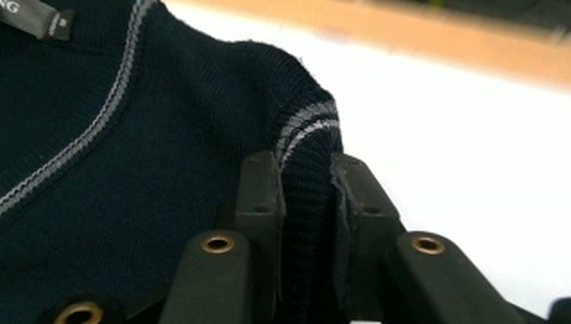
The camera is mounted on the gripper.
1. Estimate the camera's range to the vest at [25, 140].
approximately 18.0 cm
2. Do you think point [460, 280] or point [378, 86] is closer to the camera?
point [460, 280]
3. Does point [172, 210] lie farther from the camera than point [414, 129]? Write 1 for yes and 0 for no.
0
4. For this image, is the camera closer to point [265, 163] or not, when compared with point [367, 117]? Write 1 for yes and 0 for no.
1
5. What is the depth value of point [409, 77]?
approximately 26.9 cm
